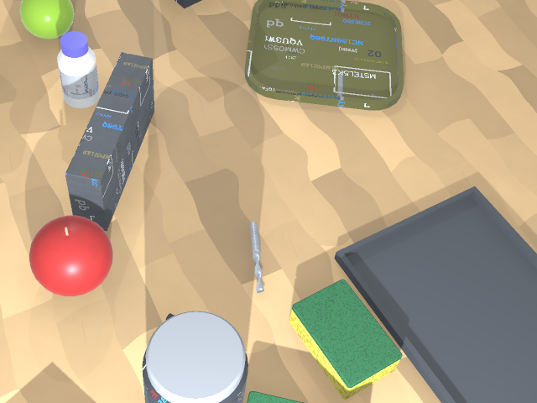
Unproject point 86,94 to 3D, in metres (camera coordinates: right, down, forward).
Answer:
(-0.213, -0.125, 0.904)

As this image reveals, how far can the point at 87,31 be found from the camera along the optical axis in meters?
1.001

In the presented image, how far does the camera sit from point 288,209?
85.6 cm

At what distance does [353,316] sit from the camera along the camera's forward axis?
745mm

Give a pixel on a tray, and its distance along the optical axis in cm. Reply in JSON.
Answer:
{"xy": [325, 53], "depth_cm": 101.2}

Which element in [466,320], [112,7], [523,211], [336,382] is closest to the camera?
[336,382]

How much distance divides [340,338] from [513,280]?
219mm

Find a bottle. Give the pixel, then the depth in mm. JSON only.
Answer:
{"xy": [78, 70], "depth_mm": 872}

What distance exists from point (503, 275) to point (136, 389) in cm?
40.0

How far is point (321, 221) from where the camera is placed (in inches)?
33.49

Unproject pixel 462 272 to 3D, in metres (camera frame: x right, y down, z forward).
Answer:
(0.207, 0.075, 0.823)

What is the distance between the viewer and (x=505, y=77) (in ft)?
3.345

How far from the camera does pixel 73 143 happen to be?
0.885 metres

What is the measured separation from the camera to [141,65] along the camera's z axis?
84.9cm

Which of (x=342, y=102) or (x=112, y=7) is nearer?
(x=342, y=102)

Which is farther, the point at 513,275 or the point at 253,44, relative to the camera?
the point at 253,44

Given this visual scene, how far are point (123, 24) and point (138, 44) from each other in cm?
4.4

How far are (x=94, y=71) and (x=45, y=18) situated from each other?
0.114 metres

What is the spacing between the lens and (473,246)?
0.845m
